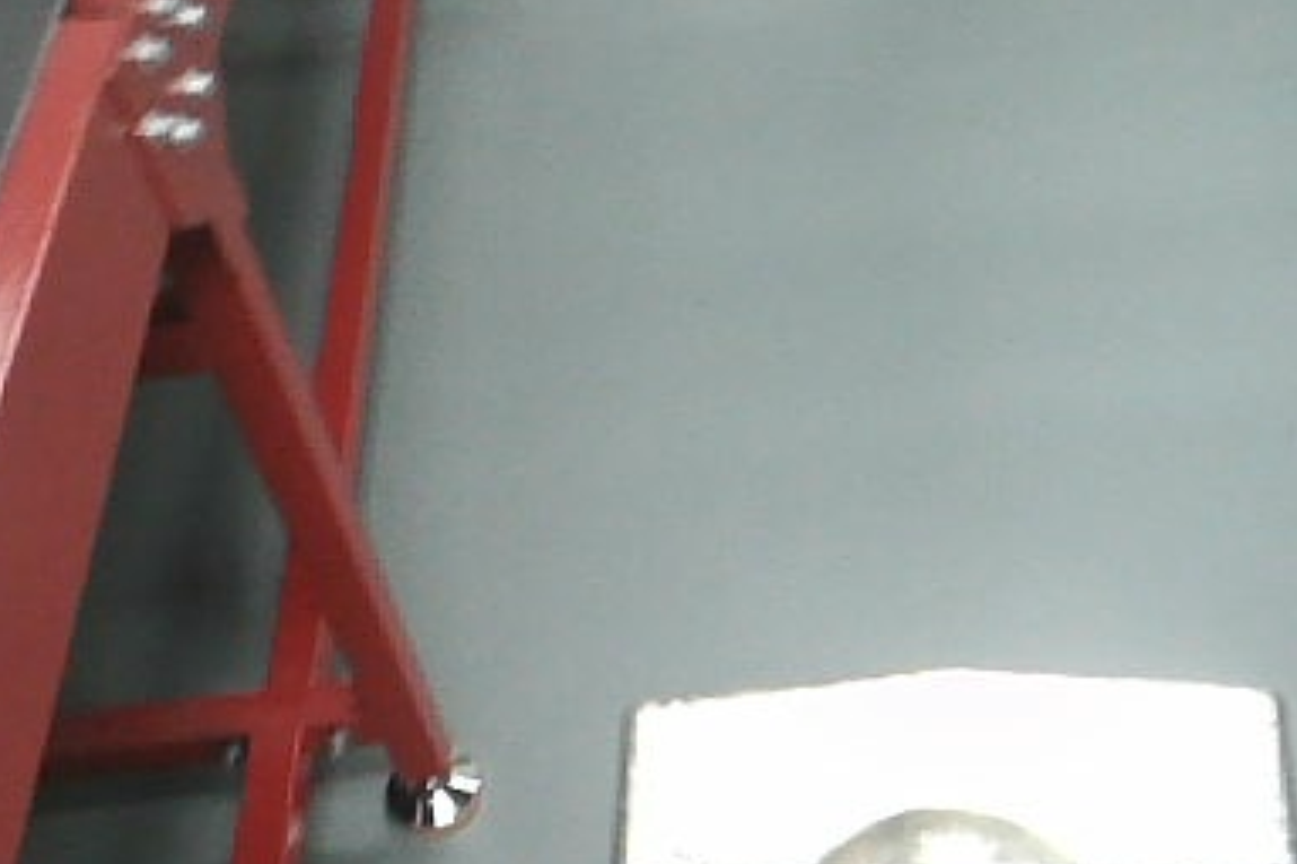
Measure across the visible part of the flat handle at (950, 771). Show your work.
Real size ≈ 5.6 cm
Edge pixels: (624, 774), (1284, 769)
Apparent size = sqrt((1284 - 624)^2 + (774 - 769)^2) = 660 px
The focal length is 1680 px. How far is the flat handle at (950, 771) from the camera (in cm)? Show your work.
Depth = focal length * real size / apparent size = 1680 * 5.6 / 660 = 14.3 cm
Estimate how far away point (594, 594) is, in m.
1.54
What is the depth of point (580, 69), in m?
2.09
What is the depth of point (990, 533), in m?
1.56
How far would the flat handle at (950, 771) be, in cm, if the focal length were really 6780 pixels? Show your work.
Depth = focal length * real size / apparent size = 6780 * 5.6 / 660 = 57.5 cm
